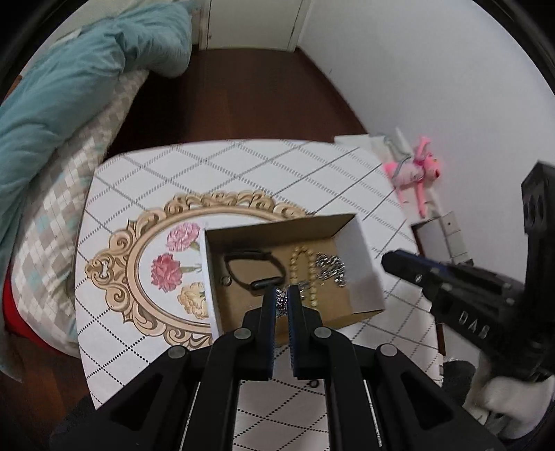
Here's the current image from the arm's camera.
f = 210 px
Does the camera see pixel (290,167) at a greater distance than pixel (145,119)? Write 1 for yes and 0 for no.

0

Estimate the distance between the camera and pixel (137,390). In centimeters, please. A rough figure will do.

4 cm.

Out of pixel (292,374) and pixel (221,61), which one is the farther away?

Pixel (221,61).

